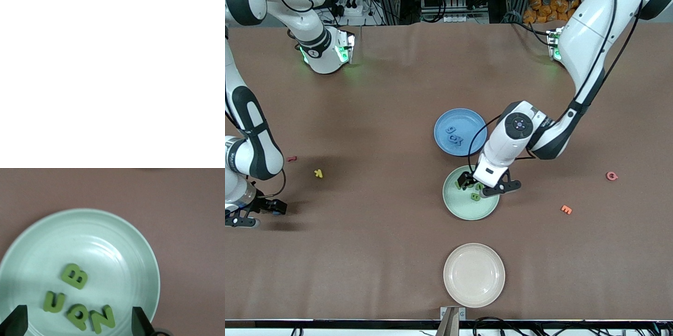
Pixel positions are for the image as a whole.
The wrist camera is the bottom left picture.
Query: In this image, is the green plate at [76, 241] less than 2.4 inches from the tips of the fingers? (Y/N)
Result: N.
